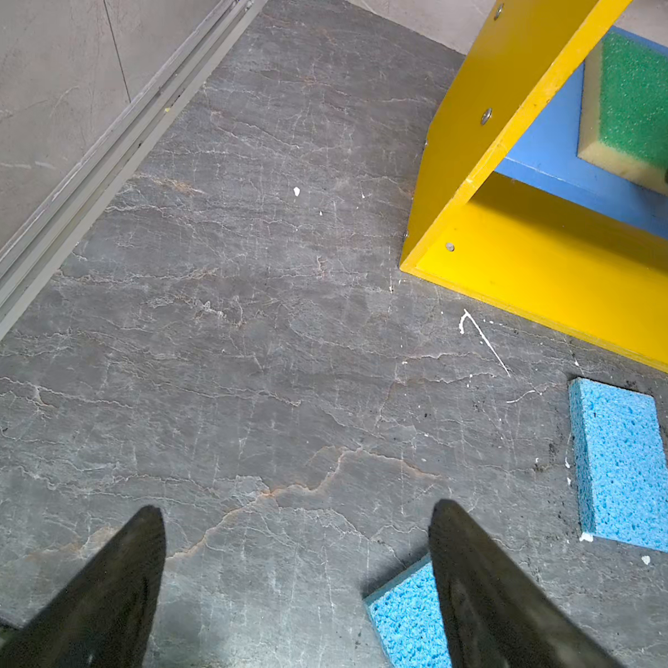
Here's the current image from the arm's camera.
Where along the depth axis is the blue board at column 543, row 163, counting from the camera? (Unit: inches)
9.7
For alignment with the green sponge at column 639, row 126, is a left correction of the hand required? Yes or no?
No.
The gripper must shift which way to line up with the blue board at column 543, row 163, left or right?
right
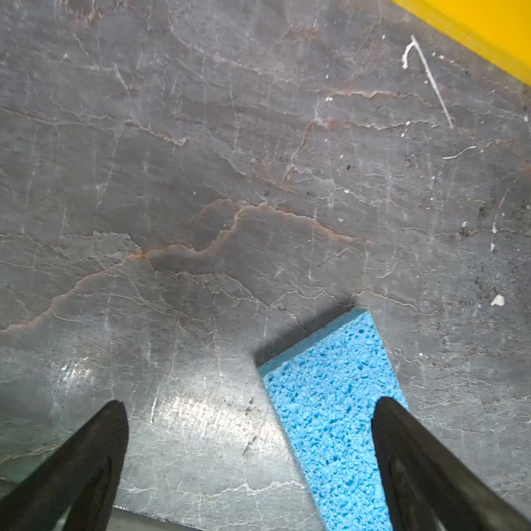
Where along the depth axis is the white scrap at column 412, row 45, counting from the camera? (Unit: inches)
8.6
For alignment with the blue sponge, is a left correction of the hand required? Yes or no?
No.
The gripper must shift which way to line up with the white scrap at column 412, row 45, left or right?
right
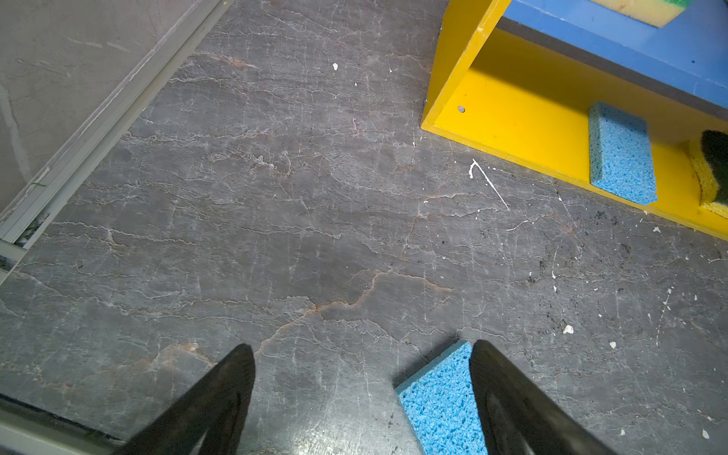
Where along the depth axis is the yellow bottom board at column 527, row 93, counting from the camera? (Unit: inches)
13.4
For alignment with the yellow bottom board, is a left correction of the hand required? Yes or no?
No.
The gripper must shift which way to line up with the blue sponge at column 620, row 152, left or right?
right
